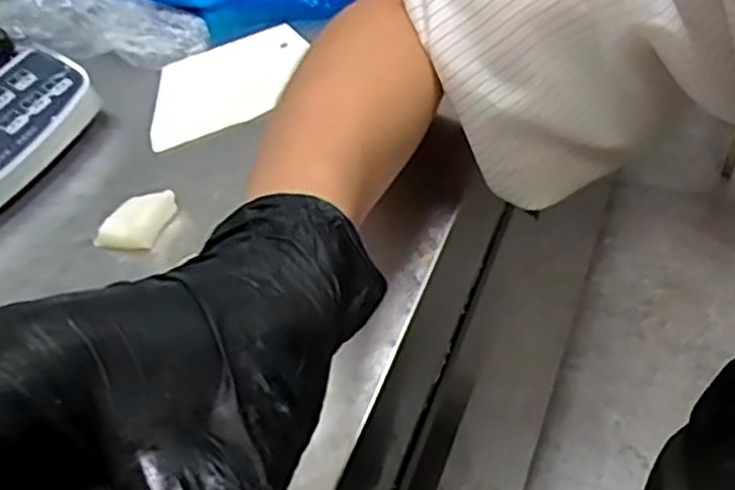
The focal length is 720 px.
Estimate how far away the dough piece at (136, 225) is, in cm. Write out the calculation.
Endpoints: (94, 245), (173, 193)
Physical span ~ 5.4 cm
Apparent span = sqrt((173 - 94)**2 + (245 - 193)**2) = 95 px
Distance from the camera = focal length * physical span / apparent span = 720 * 5.4 / 95 = 40.9 cm
